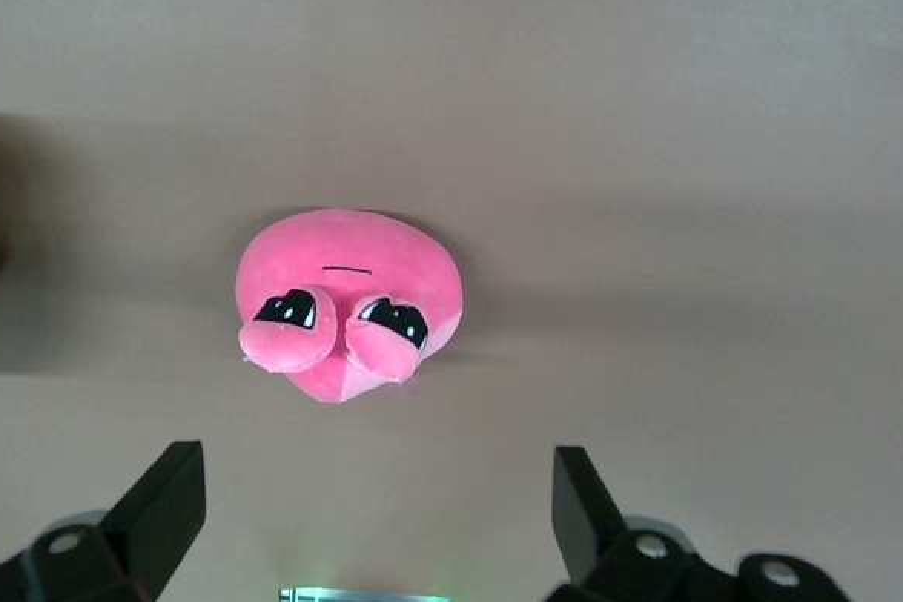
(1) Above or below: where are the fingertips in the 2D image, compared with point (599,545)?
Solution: above
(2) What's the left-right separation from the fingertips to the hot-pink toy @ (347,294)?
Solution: left 1.5 in
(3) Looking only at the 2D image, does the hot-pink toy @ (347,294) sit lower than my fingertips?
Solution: no
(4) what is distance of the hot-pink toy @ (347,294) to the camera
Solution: 16.0 in
